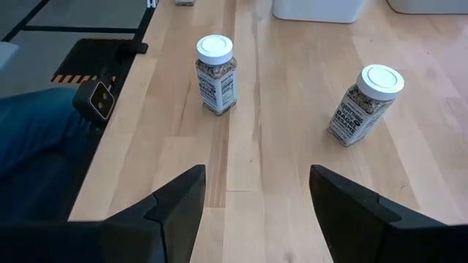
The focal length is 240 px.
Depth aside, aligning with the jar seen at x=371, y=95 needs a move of 13.8 cm right and 0.4 cm up.
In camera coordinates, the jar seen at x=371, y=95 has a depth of 25.6 cm.
